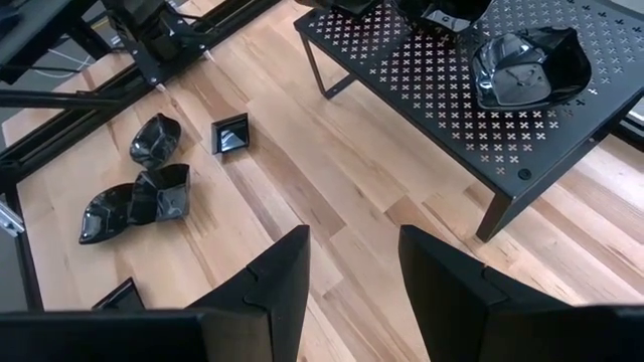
<question>how much farther is the spot at pixel <13, 308> compared to the spot at pixel <359, 294>
No need to be exact.</question>
<answer>90 millimeters farther.</answer>
<question>What depth does the camera see the spot at pixel <601, 258> at? No need to be exact.</question>
<answer>I'd say 342 millimeters.</answer>
<question>Is the spot at pixel <51, 264> at less than 200 millimeters from the camera?</question>
<answer>no</answer>
<question>If you measured straight from the spot at pixel <288, 30> to the spot at pixel <340, 302> with a ruler, what would you get? No need to be exact.</question>
<answer>486 millimeters or so.</answer>
